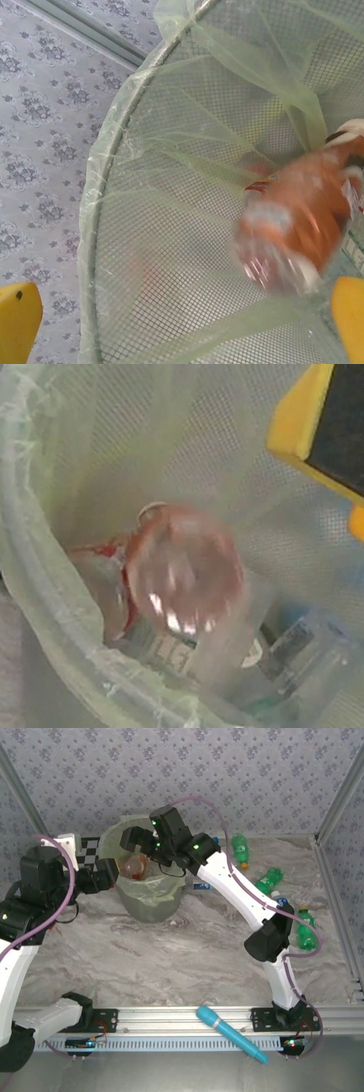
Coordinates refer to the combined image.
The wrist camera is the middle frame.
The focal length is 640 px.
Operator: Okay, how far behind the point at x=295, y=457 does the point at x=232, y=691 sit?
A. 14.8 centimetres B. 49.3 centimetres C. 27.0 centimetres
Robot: C
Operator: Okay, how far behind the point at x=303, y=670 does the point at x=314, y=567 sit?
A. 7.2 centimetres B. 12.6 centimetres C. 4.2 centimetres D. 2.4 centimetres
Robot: A
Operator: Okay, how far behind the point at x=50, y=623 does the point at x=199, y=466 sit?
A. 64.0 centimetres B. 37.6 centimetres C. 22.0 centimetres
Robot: C
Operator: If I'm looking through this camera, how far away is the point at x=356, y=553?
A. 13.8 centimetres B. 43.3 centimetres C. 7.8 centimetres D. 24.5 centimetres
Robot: B
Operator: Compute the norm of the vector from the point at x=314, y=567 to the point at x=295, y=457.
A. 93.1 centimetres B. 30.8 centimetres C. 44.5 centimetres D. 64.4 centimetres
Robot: B
